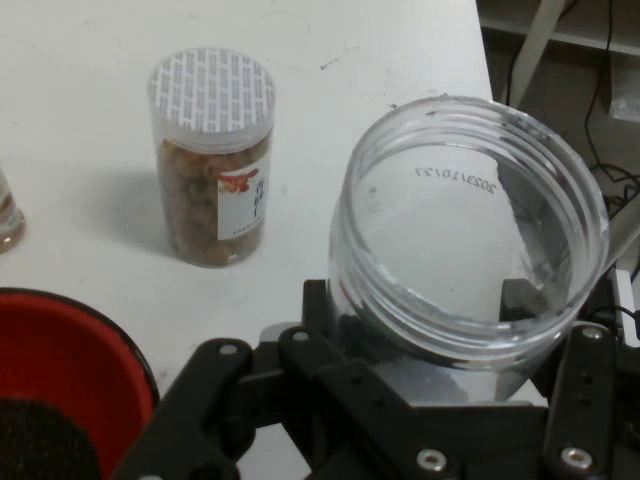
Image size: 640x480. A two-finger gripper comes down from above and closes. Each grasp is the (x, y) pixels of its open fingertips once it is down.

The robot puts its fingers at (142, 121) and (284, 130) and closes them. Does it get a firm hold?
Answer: Yes

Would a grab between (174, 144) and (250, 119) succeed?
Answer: No

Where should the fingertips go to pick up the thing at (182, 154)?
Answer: [[132, 129], [291, 131]]

